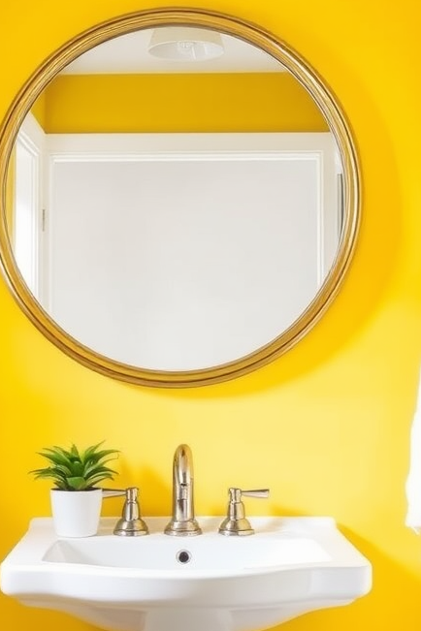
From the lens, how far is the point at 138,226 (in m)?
2.31

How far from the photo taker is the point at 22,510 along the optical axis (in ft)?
7.57

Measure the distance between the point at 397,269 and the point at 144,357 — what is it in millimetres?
565

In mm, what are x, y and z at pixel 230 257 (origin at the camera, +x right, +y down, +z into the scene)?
(41, -118, 2318)

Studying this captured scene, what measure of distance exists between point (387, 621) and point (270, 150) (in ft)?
3.37

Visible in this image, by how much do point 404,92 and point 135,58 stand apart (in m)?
0.57

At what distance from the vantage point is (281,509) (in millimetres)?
2316

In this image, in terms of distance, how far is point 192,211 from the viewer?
91.3 inches

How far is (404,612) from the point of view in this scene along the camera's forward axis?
2.31m

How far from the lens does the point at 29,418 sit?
2.32 metres

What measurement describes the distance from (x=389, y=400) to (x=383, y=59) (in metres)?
0.72

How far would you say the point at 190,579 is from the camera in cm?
173

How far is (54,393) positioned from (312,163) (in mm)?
722

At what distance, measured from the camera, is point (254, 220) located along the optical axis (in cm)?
233

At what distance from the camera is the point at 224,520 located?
7.35ft

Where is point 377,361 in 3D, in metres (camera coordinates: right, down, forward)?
(0.35, 0.10, 2.34)

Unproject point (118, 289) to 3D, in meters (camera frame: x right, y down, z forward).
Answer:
(-0.19, -0.05, 2.30)

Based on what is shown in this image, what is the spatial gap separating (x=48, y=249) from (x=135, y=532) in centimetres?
61
